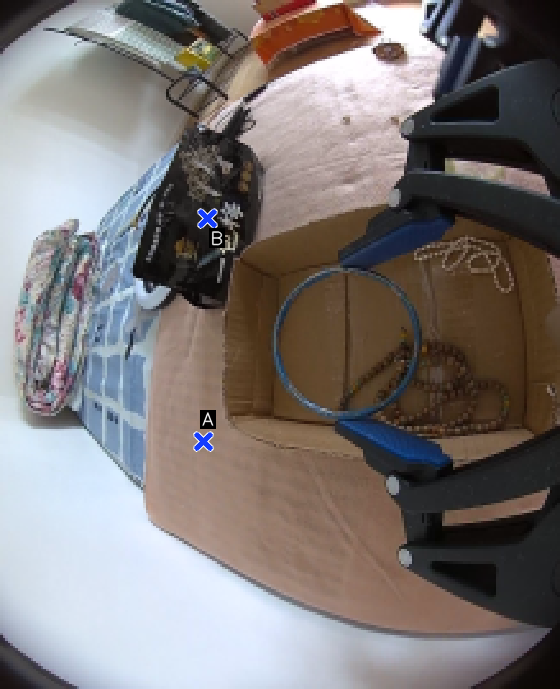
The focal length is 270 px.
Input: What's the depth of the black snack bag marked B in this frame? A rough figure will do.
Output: That's 278 millimeters.
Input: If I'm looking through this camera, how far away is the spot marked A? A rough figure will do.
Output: About 329 millimeters from the camera.
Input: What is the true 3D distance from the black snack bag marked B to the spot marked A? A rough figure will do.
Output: My estimate is 279 millimeters.
